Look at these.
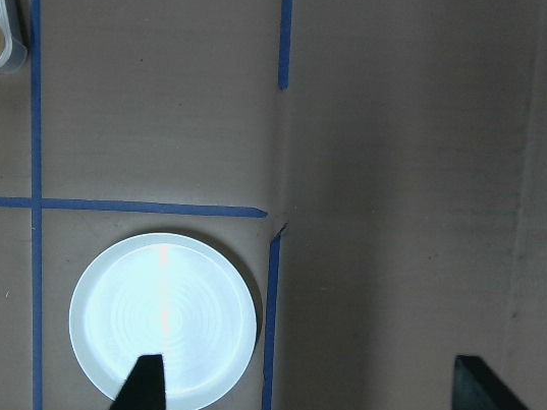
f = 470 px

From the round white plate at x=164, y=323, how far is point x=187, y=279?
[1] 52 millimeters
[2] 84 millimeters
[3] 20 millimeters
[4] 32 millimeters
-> [1] 52 millimeters
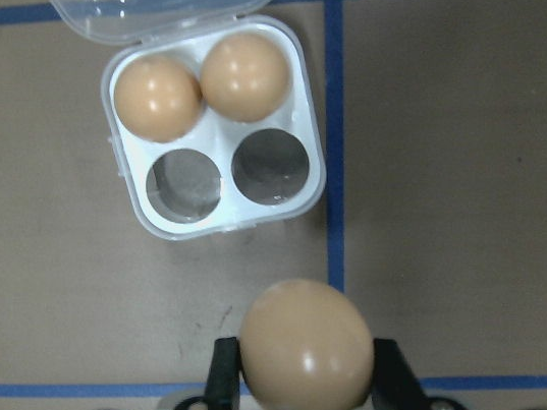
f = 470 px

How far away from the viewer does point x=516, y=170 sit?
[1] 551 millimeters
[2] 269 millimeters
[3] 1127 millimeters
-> [2] 269 millimeters
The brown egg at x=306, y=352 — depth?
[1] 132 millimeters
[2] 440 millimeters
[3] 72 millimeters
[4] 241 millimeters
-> [1] 132 millimeters
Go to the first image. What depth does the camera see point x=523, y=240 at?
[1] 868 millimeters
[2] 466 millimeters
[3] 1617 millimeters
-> [2] 466 millimeters
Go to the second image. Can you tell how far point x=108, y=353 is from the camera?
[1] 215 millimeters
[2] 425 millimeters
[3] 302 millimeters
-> [3] 302 millimeters
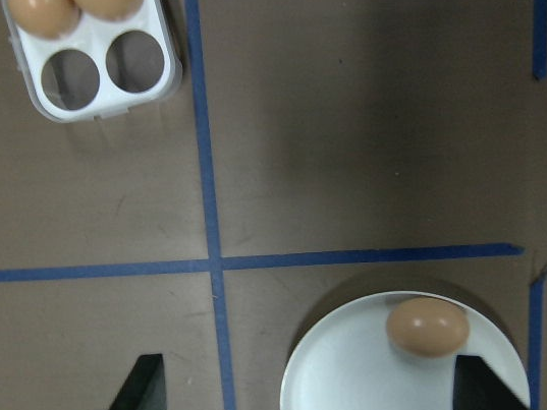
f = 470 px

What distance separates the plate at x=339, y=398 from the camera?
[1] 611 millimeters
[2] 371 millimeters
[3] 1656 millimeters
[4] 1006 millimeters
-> [2] 371 millimeters
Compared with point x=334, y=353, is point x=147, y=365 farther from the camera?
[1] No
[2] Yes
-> [1] No
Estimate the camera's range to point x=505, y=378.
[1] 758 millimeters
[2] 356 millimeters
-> [2] 356 millimeters
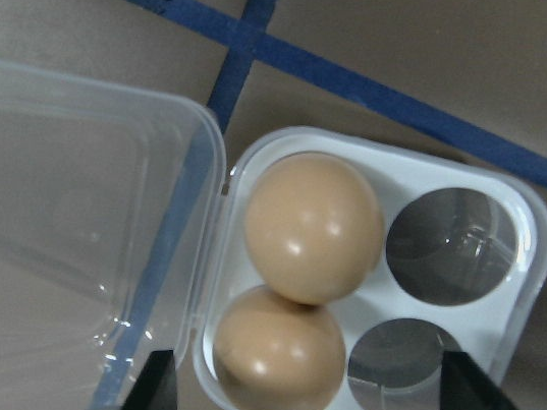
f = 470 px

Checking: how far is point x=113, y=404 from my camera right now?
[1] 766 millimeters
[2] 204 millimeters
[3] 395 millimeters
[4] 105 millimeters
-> [2] 204 millimeters
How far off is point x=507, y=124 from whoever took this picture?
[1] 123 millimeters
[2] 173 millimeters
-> [2] 173 millimeters
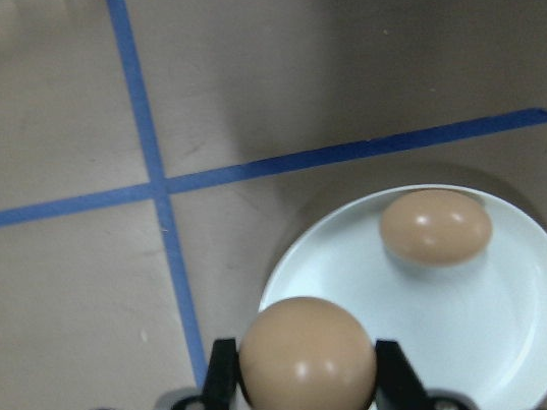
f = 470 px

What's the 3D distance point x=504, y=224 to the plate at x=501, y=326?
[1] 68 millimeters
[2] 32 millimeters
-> [1] 68 millimeters
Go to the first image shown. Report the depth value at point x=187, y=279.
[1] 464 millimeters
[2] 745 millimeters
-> [1] 464 millimeters
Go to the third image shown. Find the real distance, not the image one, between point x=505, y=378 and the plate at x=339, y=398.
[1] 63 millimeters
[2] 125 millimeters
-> [2] 125 millimeters
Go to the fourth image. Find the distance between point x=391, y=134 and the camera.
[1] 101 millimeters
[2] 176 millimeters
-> [2] 176 millimeters
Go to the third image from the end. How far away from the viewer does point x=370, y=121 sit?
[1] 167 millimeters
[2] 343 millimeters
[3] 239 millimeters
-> [2] 343 millimeters
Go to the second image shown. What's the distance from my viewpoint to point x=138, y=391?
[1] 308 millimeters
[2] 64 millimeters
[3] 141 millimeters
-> [1] 308 millimeters
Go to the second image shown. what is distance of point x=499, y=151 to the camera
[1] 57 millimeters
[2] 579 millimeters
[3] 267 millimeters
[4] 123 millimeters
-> [3] 267 millimeters
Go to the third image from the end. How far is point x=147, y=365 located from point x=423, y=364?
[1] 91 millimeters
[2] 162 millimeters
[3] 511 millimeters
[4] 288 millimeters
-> [4] 288 millimeters
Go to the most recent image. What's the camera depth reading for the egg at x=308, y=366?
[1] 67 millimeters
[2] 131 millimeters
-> [2] 131 millimeters
